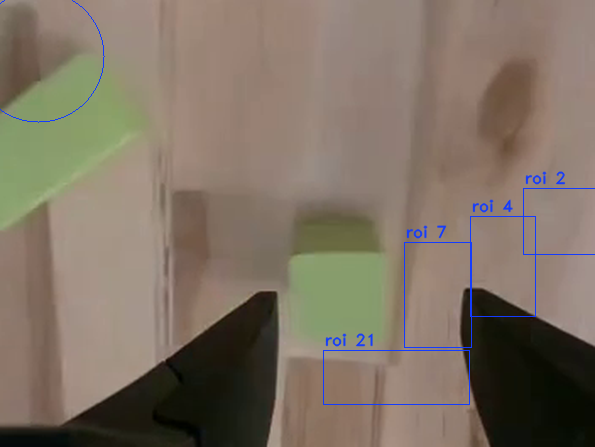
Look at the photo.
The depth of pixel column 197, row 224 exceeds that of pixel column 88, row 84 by 1 inch.
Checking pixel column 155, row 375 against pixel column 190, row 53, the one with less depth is pixel column 155, row 375.
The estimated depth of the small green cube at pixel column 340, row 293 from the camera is 7 inches.
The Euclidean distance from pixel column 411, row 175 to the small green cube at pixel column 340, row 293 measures 2 inches.
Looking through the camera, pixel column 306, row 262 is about 7 inches away.
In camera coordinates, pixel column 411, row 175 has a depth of 7 inches.
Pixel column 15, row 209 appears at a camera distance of 7 inches.
